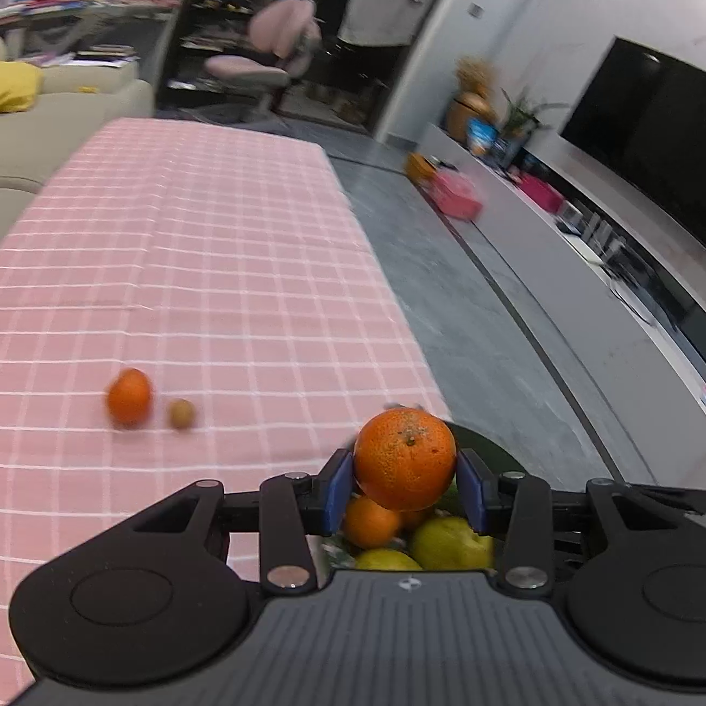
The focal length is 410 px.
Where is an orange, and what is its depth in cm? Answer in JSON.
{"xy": [405, 449], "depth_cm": 13.8}
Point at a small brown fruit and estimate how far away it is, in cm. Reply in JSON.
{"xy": [182, 413], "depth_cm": 29.3}
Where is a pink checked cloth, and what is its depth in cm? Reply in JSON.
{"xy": [206, 258], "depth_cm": 45.7}
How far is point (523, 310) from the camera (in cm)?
163.8
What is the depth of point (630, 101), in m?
1.351
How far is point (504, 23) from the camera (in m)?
2.131
